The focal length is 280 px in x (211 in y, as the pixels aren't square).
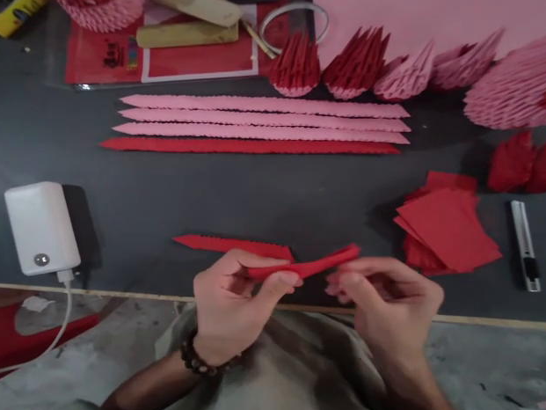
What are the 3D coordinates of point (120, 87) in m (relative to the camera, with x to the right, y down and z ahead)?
(-0.205, -0.208, 0.342)

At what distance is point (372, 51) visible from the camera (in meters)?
0.272

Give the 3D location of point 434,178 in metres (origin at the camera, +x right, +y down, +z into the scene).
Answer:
(0.180, -0.041, 0.355)

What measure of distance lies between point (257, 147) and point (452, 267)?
0.275 metres

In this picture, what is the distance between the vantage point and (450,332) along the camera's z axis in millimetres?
1059

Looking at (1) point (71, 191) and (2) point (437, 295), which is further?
(1) point (71, 191)

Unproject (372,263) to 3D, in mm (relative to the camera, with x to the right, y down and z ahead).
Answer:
(84, 69, 264)

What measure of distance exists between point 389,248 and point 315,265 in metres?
0.141

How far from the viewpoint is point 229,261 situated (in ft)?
0.800

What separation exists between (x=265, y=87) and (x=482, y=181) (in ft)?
0.949

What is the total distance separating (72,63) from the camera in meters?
0.339

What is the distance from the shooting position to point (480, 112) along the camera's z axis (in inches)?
12.55

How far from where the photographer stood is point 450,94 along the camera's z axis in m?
0.360

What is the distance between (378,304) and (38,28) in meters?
0.610

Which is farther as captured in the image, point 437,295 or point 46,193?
point 46,193

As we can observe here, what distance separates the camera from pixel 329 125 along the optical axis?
0.347 meters

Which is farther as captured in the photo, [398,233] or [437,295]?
[398,233]

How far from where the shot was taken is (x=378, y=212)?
34.8 centimetres

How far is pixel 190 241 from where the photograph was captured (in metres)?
0.332

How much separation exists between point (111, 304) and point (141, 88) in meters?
1.104

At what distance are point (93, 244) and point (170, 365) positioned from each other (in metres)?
0.210
